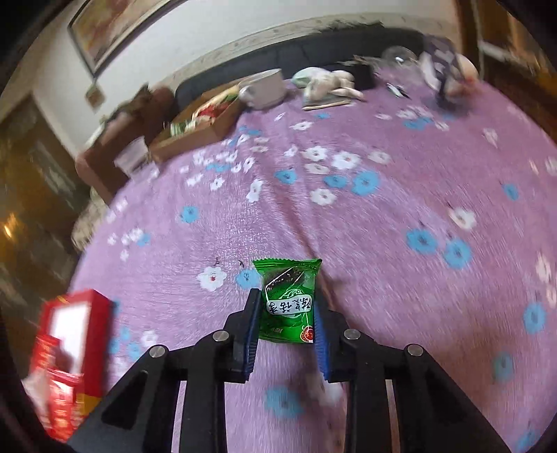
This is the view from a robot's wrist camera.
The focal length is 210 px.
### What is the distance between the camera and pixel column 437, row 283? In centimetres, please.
approximately 11.0 centimetres

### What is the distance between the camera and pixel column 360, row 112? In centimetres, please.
approximately 25.3 centimetres

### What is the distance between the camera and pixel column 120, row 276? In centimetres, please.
approximately 21.1 centimetres

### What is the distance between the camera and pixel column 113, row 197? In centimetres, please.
approximately 97.5 centimetres

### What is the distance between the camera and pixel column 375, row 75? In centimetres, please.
approximately 30.8 centimetres

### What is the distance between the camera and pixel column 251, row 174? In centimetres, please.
approximately 21.7 centimetres

